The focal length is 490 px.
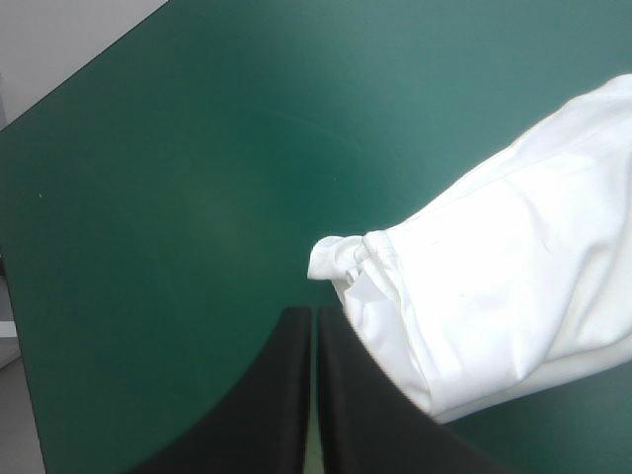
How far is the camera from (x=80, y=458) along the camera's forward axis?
0.470 meters

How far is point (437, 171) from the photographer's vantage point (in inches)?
15.53

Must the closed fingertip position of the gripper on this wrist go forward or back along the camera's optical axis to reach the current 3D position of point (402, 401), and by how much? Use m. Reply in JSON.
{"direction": "back", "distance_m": 0.043}

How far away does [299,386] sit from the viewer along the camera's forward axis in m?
0.085

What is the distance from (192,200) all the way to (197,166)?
36mm

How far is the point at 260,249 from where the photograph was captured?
1.453ft

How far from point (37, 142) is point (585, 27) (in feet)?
1.902

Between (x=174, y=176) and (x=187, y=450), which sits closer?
(x=187, y=450)

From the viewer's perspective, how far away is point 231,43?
0.505 metres

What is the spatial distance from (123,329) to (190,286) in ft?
0.277

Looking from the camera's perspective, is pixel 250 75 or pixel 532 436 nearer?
pixel 532 436

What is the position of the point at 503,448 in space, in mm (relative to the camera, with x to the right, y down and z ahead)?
(131, 163, 339)

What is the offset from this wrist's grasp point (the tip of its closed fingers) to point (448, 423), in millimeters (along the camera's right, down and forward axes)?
(96, 119, 233)

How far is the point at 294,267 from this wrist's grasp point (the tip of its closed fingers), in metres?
0.307

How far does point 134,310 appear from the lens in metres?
0.482

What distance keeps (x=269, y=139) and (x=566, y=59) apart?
0.835ft

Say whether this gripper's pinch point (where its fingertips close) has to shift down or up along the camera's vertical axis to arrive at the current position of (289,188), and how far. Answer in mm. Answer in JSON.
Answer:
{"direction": "up", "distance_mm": 54}

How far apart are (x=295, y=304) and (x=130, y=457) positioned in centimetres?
21.1

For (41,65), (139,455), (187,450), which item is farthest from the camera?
(41,65)

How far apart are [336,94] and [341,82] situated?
12mm

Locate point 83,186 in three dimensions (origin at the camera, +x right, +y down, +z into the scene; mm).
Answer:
(-253, -29, 544)

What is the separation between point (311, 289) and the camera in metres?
0.416

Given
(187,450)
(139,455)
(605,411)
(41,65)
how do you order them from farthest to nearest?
(41,65), (139,455), (605,411), (187,450)

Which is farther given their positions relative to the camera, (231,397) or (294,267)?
(294,267)

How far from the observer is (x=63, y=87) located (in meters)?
0.592

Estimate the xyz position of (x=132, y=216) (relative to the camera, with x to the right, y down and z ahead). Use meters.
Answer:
(-0.186, 0.004, 0.508)

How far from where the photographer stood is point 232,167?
0.473 m
